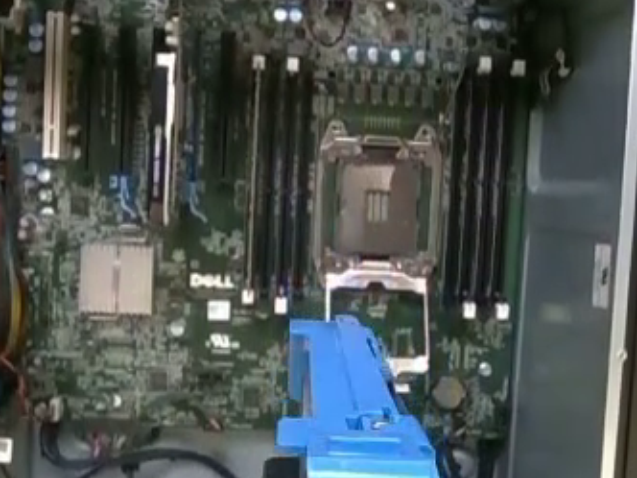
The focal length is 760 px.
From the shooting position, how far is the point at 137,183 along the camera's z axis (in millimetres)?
463

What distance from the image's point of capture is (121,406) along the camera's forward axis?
1.546 feet

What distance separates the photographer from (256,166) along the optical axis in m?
0.468

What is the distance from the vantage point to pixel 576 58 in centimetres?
42.1

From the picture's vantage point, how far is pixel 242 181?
46.9cm

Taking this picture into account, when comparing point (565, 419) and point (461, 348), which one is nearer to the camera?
point (565, 419)

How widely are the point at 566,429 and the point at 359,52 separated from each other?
24.8 cm

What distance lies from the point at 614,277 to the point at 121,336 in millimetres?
286

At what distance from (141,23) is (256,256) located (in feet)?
0.517

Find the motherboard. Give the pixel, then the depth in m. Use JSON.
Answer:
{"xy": [254, 169], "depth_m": 0.468}

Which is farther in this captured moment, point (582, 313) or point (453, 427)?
point (453, 427)

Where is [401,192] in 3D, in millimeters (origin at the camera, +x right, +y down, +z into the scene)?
(52, -28, 477)

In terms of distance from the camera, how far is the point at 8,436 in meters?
0.433

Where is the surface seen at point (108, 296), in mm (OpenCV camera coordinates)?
(-129, 35, 460)

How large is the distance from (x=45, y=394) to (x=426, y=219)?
26.2 cm

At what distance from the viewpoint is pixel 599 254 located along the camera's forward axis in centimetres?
37.6

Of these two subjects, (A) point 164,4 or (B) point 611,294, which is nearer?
(B) point 611,294

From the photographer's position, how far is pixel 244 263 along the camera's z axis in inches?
18.37
